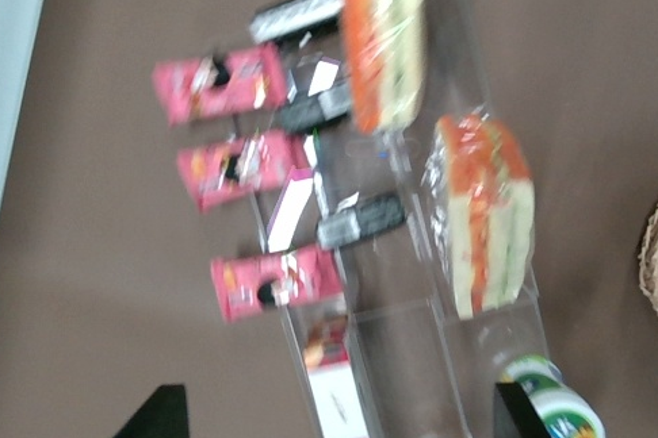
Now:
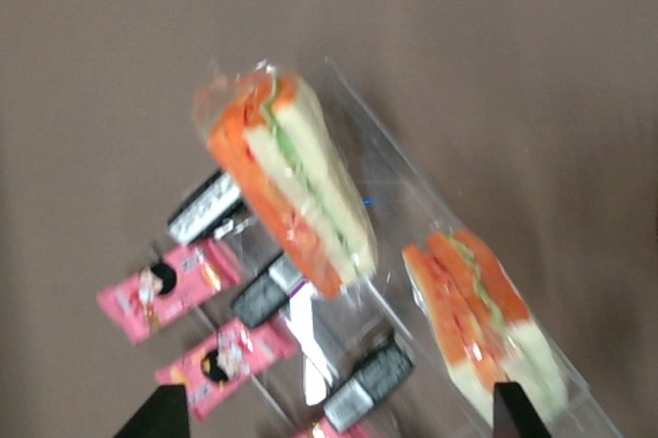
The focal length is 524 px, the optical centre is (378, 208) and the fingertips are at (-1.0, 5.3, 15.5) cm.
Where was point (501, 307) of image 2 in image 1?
[510, 168]
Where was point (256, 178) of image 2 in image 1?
out of view
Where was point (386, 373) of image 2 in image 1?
[380, 217]
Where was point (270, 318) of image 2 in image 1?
[300, 138]
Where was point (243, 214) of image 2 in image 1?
[314, 40]
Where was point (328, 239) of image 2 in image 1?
[388, 73]
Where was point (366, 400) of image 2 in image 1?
[354, 232]
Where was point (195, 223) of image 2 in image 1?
[278, 24]
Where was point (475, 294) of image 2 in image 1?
[491, 157]
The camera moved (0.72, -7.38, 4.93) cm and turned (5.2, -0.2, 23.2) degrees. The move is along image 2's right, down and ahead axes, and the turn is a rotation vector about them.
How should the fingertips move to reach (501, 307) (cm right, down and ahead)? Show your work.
Match in image 1: (510, 168)
Lens distortion: small
Without the rotation = (510, 168) rotated by (-5.2, 0.2, -23.2) degrees = (494, 166)
Disparity in y = 166 − 307 = -141 px
Pixels from centre = 166 − 208 = -42 px
Depth = (focal length × move down − pixels from centre × move ahead) ÷ disparity = (524 × (-7.38) − (-42) × 4.93) ÷ (-141) = (-3867.12 − (-207.06)) ÷ (-141) = -3660.06 ÷ (-141) = 26.0 cm
Right of the camera = (x − centre x) × depth ÷ focal length = (501 − 378) × 26.0 ÷ 524 = 6.1 cm
Down from the camera = (y − centre y) × depth ÷ focal length = (307 − 208) × 26.0 ÷ 524 = 4.9 cm
From the fingertips = (right, down, depth) − fingertips = (6.1, 4.9, 26.0) − (-1.0, 5.3, 15.5) = (7.1, -0.4, 10.5) cm
Between the fingers? no
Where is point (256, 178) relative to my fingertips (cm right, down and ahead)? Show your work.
Match in image 1: out of view, so can't triangulate
Estimated depth ≈ 26.3 cm
Right of the camera = (x − centre x) × depth ÷ focal length = (256 − 378) × 26.3 ÷ 524 = -6.1 cm
Down from the camera = (y − centre y) × depth ÷ focal length = (178 − 208) × 26.3 ÷ 524 = -1.5 cm
From the fingertips = (right, down, depth) − fingertips = (-6.1, -1.5, 26.3) − (-1.0, 5.3, 15.5) = (-5.1, -6.8, 10.8) cm
Between the fingers? no
